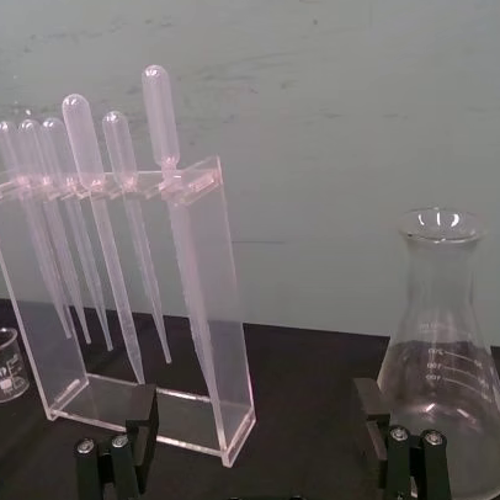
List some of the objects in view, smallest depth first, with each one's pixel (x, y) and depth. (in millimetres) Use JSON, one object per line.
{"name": "plastic transfer pipette", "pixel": [158, 102], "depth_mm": 248}
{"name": "plastic transfer pipette", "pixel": [115, 125], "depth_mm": 253}
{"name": "plastic transfer pipette", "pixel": [76, 111], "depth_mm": 258}
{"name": "plastic transfer pipette", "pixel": [57, 153], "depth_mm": 282}
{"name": "plastic transfer pipette", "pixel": [32, 155], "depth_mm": 296}

